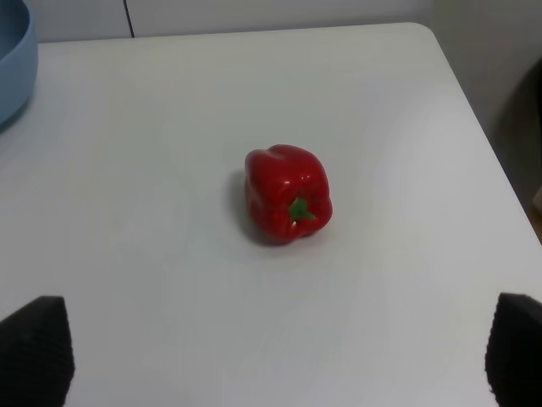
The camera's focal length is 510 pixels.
How far is the pepper from where the fingertips are? -> approximately 11.9 inches
